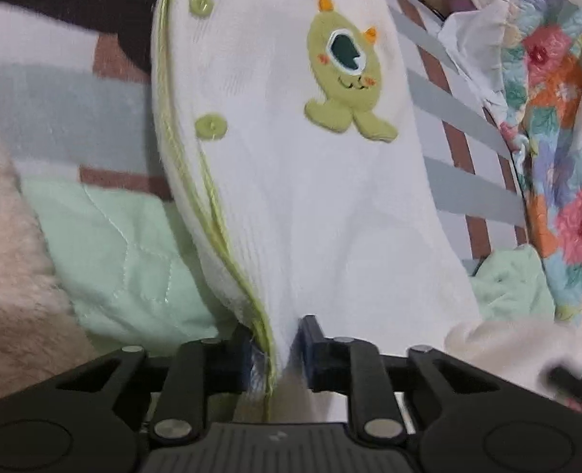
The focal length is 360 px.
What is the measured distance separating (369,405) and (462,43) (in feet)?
2.371

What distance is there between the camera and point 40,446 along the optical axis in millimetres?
43

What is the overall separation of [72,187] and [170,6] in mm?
104

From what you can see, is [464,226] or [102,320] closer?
[102,320]

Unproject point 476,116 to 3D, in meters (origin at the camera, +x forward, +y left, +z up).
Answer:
(0.538, -0.325, 0.210)

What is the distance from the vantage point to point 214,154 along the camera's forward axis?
0.149 meters

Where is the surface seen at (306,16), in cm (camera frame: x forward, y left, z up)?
(22.2, -1.3, 15.8)

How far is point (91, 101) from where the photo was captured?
166 mm

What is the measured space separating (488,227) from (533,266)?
0.329 feet

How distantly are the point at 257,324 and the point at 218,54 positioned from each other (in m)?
0.138

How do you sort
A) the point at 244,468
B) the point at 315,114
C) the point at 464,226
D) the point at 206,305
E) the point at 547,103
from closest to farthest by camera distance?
1. the point at 244,468
2. the point at 206,305
3. the point at 315,114
4. the point at 464,226
5. the point at 547,103

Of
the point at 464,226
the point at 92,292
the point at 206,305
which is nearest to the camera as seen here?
the point at 92,292

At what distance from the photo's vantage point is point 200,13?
0.164 meters

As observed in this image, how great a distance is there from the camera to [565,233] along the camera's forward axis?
562 mm

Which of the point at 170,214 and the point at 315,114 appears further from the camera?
the point at 315,114

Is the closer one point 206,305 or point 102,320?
point 102,320

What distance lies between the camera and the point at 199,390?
7.3cm

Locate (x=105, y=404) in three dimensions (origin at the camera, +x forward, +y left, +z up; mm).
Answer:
(60, 38, -34)

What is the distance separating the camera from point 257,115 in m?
0.183

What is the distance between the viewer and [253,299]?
133mm

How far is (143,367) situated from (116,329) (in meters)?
0.071

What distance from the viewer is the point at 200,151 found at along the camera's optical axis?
143 millimetres

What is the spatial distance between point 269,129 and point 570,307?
70.1 centimetres
